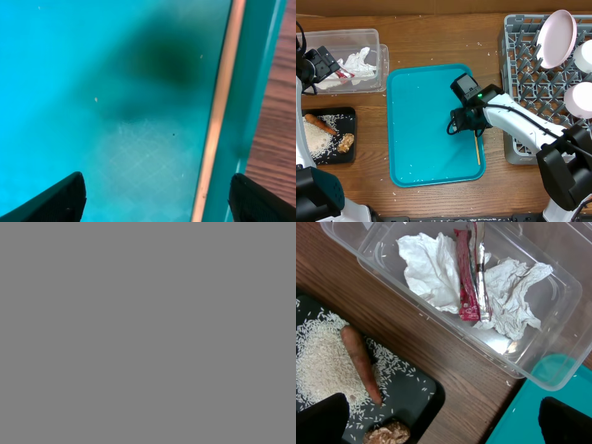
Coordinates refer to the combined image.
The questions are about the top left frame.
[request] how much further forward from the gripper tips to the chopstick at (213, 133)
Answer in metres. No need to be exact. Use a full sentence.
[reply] The forward offset of the chopstick at (213, 133) from the gripper's fingertips along the gripper's pointing direction is 0.03 m.
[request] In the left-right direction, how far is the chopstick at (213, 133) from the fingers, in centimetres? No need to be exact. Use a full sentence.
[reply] Measured sideways from the fingers, the position of the chopstick at (213, 133) is 3 cm to the right.
